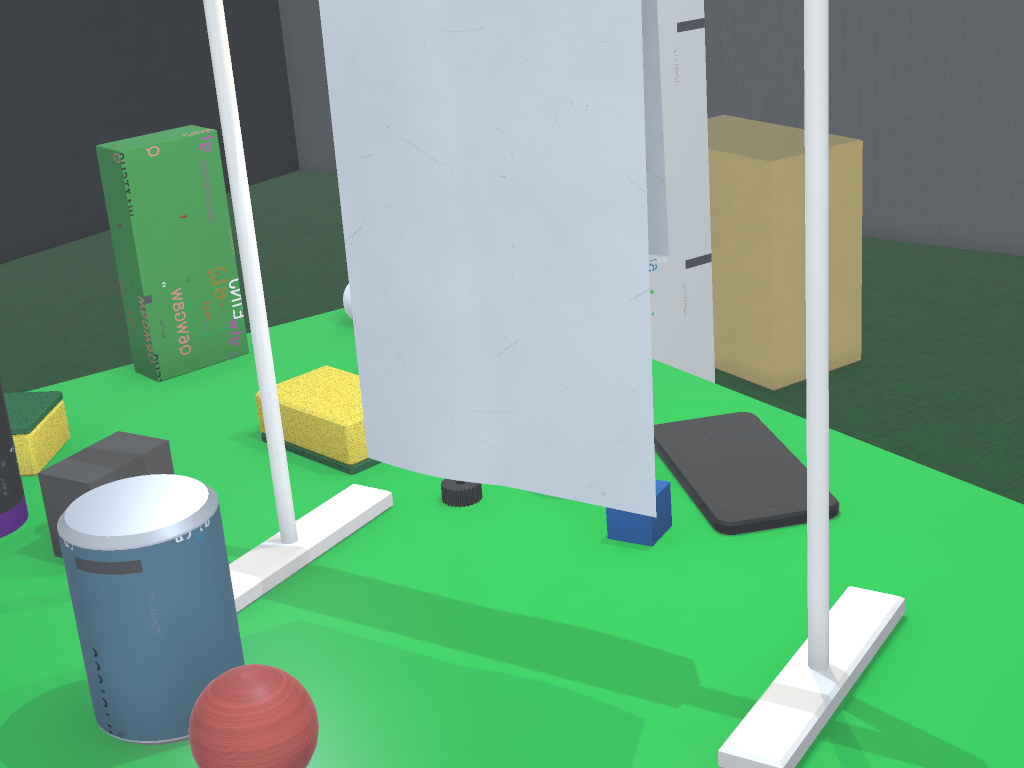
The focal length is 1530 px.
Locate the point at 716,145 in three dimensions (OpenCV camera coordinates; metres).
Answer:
(0.433, -0.505, 3.238)

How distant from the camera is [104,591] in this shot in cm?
68.8

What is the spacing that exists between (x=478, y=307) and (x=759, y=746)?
0.794ft

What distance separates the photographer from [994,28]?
383.6 centimetres

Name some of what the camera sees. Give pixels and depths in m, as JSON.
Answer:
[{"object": "can", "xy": [150, 601], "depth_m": 0.689}, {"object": "ball", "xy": [253, 721], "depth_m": 0.648}]

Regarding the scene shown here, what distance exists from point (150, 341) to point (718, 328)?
2.29 m

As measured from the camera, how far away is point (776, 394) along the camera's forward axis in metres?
3.22

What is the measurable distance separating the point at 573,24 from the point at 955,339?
9.687 ft

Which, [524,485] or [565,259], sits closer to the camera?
[565,259]

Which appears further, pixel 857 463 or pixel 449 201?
pixel 857 463

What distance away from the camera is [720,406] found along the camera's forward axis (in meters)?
1.06

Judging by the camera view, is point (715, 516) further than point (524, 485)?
Yes

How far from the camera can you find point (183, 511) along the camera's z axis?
2.295 ft

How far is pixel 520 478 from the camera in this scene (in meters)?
0.76

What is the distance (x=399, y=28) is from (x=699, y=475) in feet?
1.17

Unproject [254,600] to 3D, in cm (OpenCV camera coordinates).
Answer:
(-14.2, 11.9, 84.3)

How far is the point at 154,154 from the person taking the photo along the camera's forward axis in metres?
1.14

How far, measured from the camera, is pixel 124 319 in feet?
13.31
